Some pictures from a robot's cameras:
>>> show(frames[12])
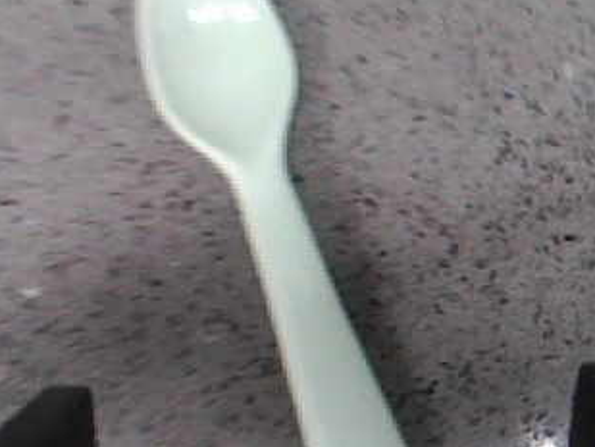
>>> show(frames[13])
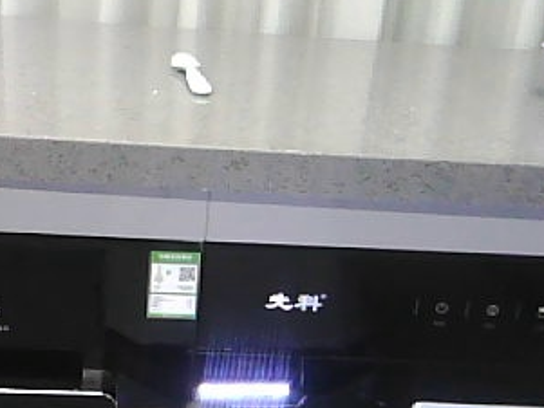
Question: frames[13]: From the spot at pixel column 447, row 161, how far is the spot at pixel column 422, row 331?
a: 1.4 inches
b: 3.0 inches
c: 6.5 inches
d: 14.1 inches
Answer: c

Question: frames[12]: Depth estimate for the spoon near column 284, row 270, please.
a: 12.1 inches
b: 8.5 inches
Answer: b

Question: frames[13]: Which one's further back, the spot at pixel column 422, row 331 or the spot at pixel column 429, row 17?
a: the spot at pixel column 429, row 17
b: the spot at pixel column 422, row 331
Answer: a

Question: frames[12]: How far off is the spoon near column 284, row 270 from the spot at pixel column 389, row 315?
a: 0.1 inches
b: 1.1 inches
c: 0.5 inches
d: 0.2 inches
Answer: b

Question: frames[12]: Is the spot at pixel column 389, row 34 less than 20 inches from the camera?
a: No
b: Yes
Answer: b

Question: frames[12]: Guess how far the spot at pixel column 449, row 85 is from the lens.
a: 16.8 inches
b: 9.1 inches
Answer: b

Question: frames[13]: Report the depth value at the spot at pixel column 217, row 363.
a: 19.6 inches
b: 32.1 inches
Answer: b

